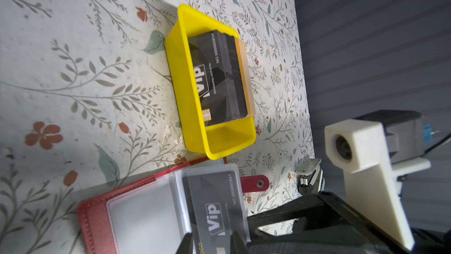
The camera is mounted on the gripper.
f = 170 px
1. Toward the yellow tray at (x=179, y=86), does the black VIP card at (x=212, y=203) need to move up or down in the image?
up
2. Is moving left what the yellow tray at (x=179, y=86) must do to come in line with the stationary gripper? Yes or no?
No
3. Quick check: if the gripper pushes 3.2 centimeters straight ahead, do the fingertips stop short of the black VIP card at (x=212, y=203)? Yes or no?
Yes
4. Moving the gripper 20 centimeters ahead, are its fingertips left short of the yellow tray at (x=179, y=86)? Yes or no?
No
